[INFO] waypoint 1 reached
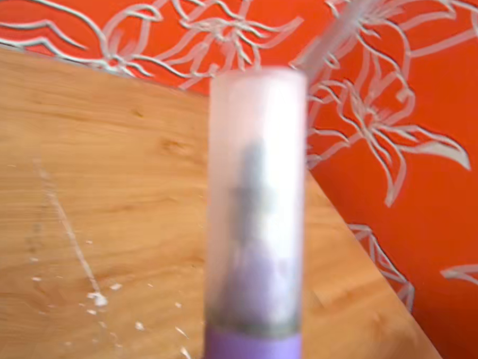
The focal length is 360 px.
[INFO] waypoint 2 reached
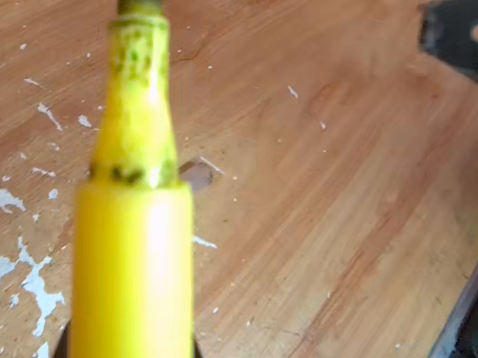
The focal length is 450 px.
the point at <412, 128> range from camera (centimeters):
44
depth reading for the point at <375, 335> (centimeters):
36
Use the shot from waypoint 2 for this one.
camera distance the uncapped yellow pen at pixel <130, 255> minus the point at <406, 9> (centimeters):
-45
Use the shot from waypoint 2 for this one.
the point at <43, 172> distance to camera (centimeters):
26
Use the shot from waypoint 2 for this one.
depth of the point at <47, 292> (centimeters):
25
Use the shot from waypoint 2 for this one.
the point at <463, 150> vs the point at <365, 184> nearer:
point at <365, 184>
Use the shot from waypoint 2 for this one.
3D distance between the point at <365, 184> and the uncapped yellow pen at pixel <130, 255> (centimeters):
36
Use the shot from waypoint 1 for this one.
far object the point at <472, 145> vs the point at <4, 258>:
point at <472, 145>
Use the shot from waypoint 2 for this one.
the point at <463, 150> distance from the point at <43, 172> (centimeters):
37
